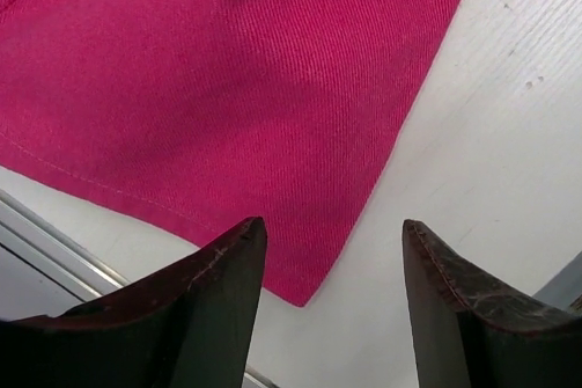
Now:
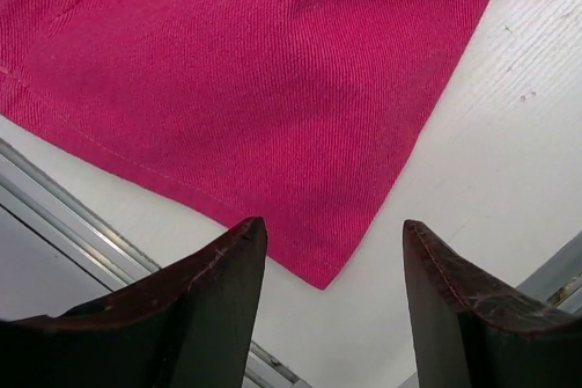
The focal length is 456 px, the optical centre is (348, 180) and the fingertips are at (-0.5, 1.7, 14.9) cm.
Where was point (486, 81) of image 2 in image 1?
[486, 67]
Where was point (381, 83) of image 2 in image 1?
[346, 77]
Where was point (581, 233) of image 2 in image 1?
out of view
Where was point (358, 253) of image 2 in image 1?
[338, 266]
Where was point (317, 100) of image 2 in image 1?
[273, 99]
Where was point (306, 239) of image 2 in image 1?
[278, 253]
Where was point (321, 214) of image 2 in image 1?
[292, 226]
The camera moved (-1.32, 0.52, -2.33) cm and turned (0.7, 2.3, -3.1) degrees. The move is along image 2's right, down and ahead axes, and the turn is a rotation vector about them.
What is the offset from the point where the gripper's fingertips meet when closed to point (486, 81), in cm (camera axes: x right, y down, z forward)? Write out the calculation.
Match in image 1: (486, 67)
Lens distortion: small
Corrected for the turn = (486, 67) rotated by (-0.7, -2.3, 3.1) degrees = (472, 81)
Disparity in x = 472 - 486 = -14 px
Pixels from centre = 472 - 348 = 124 px
Depth = (focal length * move right - pixels from centre * move ahead) / disparity = (456 * (-1.32) - 124 * (-2.33)) / (-14) = (-601.92 - (-288.92)) / (-14) = -313 / (-14) = 22.4 cm
Right of the camera = (x - centre x) * depth / focal length = (486 - 348) * 22.4 / 456 = 6.8 cm
Down from the camera = (y - centre y) * depth / focal length = (81 - 180) * 22.4 / 456 = -4.9 cm
Offset = (right, down, depth) - fingertips = (6.8, -4.9, 22.4) - (-0.5, 1.7, 14.9) = (7.3, -6.6, 7.5) cm
If I closed now, would that point be between the fingertips? no
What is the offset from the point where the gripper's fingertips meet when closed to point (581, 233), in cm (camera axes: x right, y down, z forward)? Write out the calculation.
Match in image 1: out of view, so can't triangulate
Depth by eye ≈ 24.5 cm
Right of the camera = (x - centre x) * depth / focal length = (581 - 348) * 24.5 / 456 = 12.5 cm
Down from the camera = (y - centre y) * depth / focal length = (233 - 180) * 24.5 / 456 = 2.8 cm
Offset = (right, down, depth) - fingertips = (12.5, 2.8, 24.5) - (-0.5, 1.7, 14.9) = (13.0, 1.1, 9.6) cm
If I closed now, would that point be between the fingertips? no
